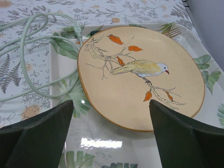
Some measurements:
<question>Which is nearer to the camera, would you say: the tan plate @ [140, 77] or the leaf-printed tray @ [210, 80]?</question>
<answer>the tan plate</answer>
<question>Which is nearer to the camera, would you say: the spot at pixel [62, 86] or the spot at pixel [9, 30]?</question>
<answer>the spot at pixel [62, 86]</answer>
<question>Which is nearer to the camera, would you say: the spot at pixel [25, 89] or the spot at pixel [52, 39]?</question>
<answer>the spot at pixel [25, 89]</answer>
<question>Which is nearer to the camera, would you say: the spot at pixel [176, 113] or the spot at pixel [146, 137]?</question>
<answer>the spot at pixel [176, 113]</answer>
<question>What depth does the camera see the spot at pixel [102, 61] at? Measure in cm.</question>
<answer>about 23.2 cm</answer>
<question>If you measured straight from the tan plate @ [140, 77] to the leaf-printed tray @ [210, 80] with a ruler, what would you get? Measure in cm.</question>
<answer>about 14.8 cm</answer>
